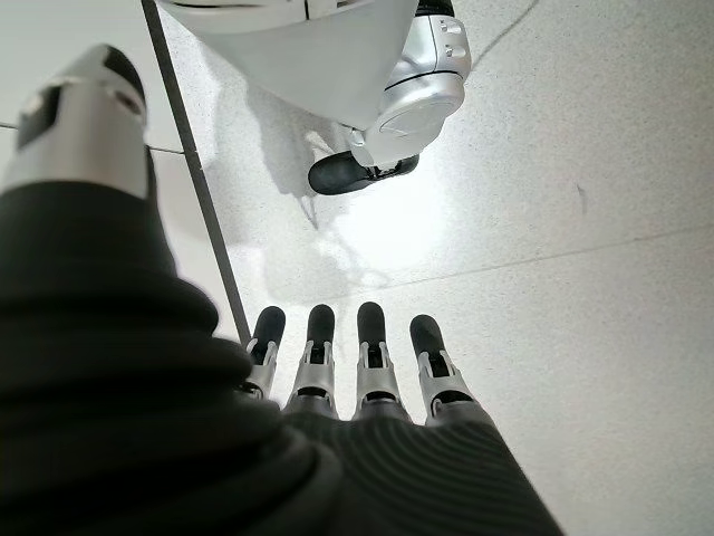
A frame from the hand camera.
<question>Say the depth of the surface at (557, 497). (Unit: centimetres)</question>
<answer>71.3</answer>
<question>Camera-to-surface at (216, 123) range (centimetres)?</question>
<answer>56.6</answer>
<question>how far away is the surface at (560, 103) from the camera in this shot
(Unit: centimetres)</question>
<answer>54.9</answer>
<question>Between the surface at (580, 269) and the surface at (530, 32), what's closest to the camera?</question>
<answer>surface at (530, 32)</answer>
